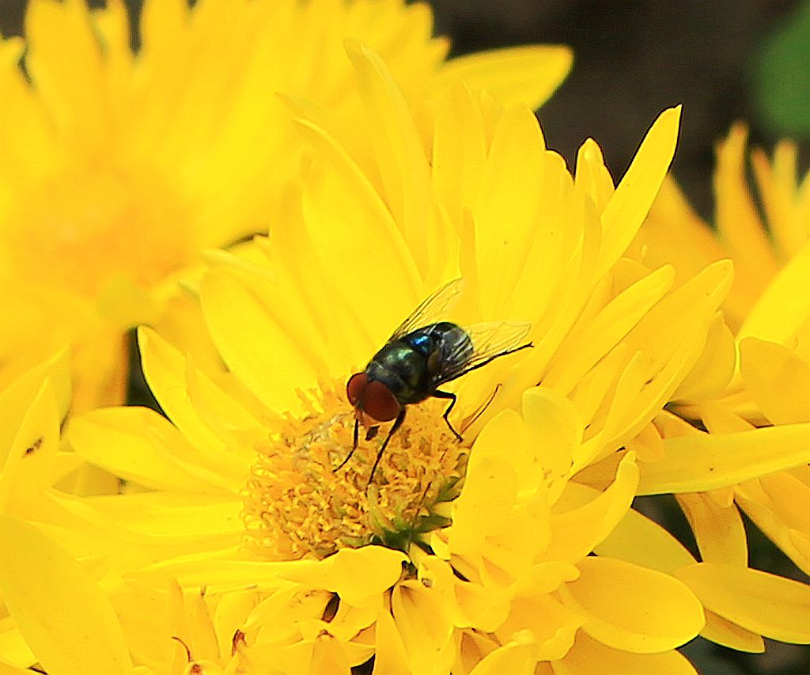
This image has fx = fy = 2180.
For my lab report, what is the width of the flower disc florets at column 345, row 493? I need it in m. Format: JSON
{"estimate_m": 0.015}

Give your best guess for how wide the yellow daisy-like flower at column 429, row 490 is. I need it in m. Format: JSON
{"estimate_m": 0.049}

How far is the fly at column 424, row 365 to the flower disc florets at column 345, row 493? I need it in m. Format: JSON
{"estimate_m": 0.010}

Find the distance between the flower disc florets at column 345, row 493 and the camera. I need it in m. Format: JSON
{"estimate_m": 0.141}

